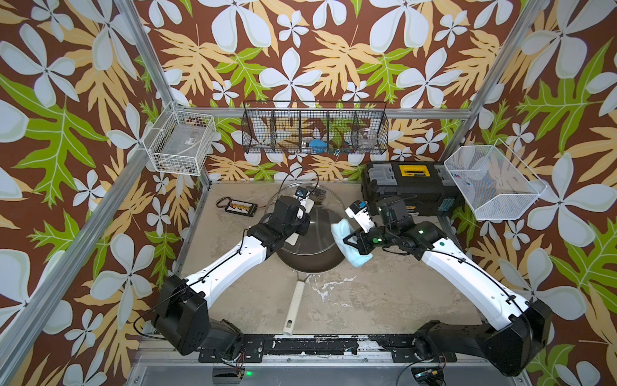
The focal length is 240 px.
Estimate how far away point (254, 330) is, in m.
0.798
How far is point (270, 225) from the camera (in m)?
0.632
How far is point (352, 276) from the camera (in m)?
0.917
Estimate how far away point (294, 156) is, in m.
1.149
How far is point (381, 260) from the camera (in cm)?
95.7
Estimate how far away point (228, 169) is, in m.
1.216
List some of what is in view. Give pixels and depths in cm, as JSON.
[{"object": "black wire basket", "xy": [301, 127], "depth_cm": 99.1}, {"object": "black base rail", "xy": [265, 347], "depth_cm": 76.3}, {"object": "black parallel charging board", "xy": [235, 206], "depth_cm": 110.8}]
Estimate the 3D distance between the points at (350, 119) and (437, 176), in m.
0.448
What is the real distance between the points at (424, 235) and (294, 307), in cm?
44.3
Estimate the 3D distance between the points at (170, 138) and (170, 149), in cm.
7.1
